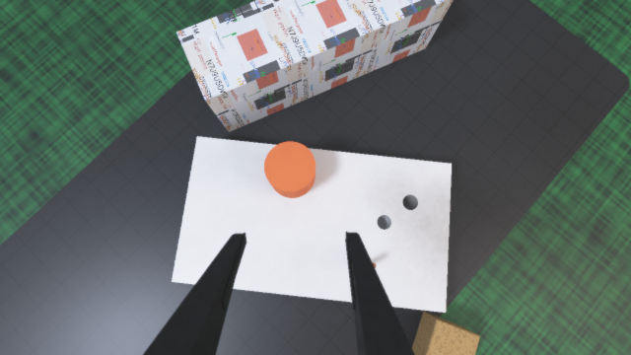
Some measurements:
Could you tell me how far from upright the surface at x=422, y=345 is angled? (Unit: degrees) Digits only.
0
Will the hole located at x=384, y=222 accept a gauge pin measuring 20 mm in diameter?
Nope.
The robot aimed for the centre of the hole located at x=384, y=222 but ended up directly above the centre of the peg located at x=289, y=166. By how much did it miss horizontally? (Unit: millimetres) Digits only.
75
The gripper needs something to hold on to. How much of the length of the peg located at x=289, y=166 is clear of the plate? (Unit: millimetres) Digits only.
32
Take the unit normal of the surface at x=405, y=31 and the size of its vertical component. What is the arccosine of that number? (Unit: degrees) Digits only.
90
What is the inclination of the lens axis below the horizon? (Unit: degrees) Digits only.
79
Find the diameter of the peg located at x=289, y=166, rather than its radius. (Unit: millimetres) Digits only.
34
